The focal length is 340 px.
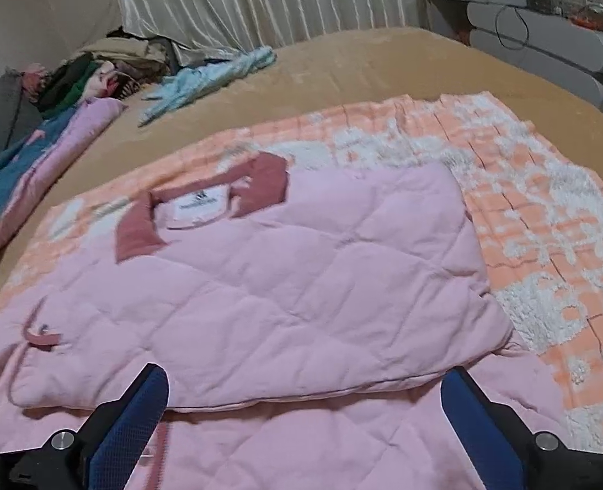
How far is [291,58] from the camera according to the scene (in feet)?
3.49

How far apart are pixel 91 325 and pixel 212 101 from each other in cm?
76.4

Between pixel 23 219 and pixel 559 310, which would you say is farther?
pixel 23 219

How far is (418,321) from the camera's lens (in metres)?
0.19

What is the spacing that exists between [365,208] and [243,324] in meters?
0.13

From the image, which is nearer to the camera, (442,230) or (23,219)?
(442,230)

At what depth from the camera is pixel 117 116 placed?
3.970ft

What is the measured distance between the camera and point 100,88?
4.892ft

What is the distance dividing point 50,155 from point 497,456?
1.20 m

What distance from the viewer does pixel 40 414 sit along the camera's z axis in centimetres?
21.6

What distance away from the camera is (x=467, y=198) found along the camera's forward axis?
0.32 metres

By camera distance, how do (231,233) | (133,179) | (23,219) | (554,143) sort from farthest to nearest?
(23,219) > (133,179) > (554,143) > (231,233)

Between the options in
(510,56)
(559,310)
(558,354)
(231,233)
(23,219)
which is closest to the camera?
(558,354)

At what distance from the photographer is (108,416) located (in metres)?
0.07

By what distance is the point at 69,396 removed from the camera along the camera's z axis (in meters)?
0.20

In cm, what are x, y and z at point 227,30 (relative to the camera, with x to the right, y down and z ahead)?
(-53.6, -158.5, 208.2)

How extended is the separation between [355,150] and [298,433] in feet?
1.19

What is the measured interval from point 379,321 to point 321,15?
255.0cm

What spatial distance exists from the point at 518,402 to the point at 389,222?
154 millimetres

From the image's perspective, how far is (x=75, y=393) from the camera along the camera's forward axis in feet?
0.65

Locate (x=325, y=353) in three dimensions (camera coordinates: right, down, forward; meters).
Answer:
(0.014, 0.063, 0.190)

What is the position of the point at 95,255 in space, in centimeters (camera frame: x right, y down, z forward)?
(-26.5, 0.8, 37.9)

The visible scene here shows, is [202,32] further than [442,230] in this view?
Yes
